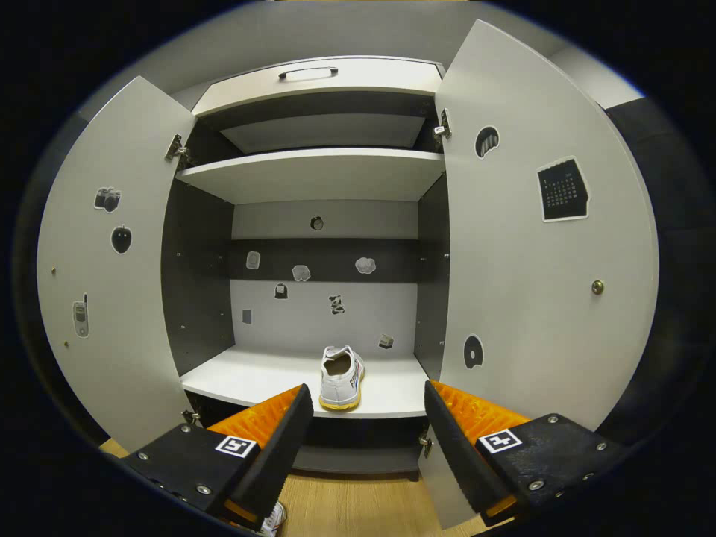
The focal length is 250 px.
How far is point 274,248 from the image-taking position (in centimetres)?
59.3

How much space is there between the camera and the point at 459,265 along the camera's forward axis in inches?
11.02

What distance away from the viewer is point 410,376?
0.453 meters

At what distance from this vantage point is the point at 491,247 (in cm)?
20.3

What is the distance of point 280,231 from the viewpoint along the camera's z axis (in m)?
0.598

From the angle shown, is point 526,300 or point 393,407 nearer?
point 526,300

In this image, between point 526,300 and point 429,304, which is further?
point 429,304

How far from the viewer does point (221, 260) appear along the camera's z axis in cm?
54.9

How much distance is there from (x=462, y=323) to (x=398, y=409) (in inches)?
8.17

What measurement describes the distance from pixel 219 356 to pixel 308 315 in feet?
0.878

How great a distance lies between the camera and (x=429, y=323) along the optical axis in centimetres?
46.9

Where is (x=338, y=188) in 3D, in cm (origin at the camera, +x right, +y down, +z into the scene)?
(-4.4, -20.9, 51.6)

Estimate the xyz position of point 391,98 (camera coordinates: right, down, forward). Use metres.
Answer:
(0.063, -0.382, 0.352)

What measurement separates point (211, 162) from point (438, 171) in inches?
20.47

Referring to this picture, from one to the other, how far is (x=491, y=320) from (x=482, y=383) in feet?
0.253

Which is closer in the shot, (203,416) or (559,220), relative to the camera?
(559,220)

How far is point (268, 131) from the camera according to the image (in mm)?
483
